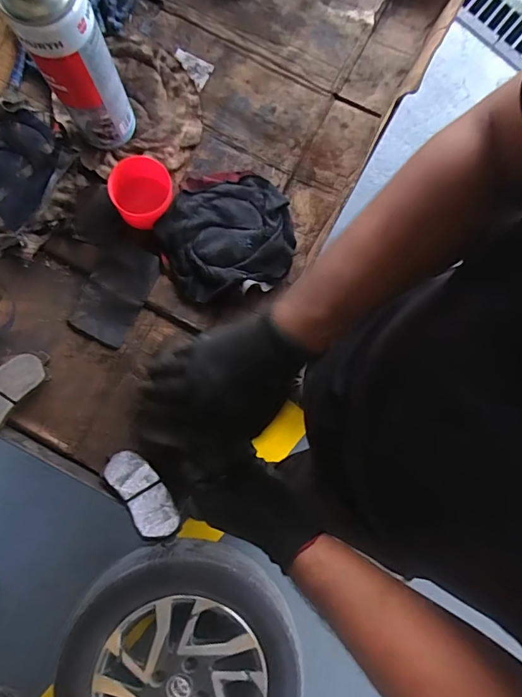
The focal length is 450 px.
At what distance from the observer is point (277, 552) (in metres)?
0.412

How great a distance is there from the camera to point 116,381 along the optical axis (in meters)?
0.510

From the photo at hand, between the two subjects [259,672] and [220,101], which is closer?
[220,101]

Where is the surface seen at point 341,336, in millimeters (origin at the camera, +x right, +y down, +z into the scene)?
(64, -10, 361)

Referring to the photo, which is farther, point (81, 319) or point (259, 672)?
point (259, 672)

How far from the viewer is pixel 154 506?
0.455 meters

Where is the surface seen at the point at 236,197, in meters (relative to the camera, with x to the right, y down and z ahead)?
(-0.029, -0.176, 0.523)

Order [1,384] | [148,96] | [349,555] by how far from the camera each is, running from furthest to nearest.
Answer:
[148,96] > [1,384] > [349,555]

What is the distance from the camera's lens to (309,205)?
0.531 m

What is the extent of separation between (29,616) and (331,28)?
1537mm

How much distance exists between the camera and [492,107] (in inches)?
12.36

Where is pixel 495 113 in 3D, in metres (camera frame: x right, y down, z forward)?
(0.158, -0.159, 0.310)

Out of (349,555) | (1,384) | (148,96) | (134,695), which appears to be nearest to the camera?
(349,555)

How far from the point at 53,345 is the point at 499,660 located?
0.492 m

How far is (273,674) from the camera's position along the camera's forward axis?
3.774 feet

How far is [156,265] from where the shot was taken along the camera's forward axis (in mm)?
518

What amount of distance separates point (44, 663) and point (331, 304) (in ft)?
4.788

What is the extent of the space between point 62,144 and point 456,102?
4.826 ft

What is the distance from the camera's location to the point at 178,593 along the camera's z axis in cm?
113.8

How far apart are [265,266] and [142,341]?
0.166 meters

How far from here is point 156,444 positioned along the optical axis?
1.572 feet

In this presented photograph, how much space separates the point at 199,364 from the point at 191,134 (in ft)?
0.987

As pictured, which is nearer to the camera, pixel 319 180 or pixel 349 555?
pixel 349 555
